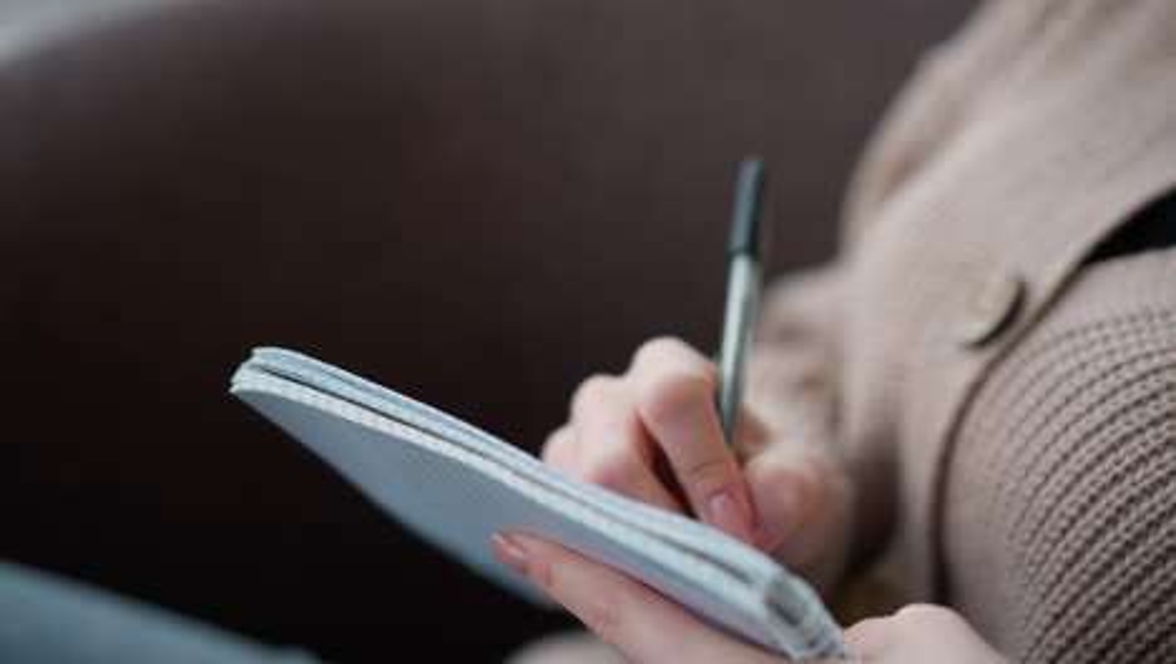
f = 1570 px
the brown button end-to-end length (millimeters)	31
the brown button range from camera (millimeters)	542
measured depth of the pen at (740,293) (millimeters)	520
